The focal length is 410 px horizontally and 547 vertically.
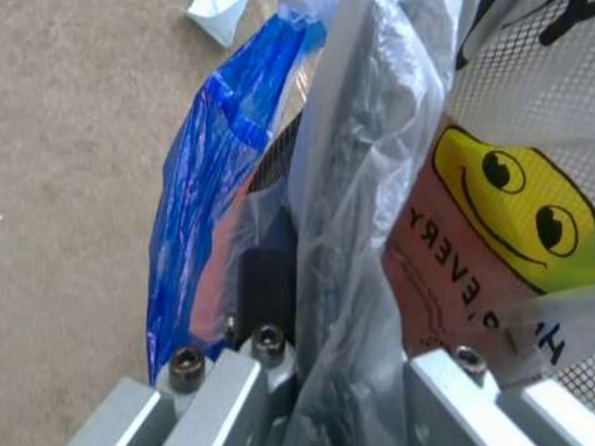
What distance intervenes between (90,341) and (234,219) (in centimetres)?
32.0

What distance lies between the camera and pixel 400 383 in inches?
3.59

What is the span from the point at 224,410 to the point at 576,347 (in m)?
0.183

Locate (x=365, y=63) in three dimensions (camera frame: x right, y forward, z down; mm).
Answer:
(15, 93, -26)

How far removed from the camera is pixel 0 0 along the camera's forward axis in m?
0.448

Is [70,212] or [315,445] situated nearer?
[315,445]

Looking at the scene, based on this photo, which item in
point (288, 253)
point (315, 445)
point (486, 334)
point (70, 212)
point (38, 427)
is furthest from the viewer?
point (70, 212)

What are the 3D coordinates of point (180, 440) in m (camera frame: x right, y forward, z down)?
(-0.021, 0.069, 0.029)

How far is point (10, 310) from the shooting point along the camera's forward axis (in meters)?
0.361

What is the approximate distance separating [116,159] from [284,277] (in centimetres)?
40.0

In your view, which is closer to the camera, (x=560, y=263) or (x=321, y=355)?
(x=321, y=355)

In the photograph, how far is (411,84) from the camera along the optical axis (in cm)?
9.1

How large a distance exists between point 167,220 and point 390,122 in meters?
0.085

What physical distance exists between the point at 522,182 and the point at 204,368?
16.5 centimetres

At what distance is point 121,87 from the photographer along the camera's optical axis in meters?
0.479

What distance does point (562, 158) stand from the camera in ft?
0.586

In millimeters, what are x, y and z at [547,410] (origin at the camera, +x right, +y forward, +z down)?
(45, 78, 26)

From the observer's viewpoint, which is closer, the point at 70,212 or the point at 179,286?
the point at 179,286

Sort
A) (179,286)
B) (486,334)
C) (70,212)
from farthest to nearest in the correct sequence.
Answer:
1. (70,212)
2. (486,334)
3. (179,286)

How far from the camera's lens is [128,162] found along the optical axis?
0.456 m

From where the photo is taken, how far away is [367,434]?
0.288 ft

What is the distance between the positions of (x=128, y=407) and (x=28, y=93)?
464 millimetres

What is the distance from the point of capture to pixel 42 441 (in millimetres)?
343
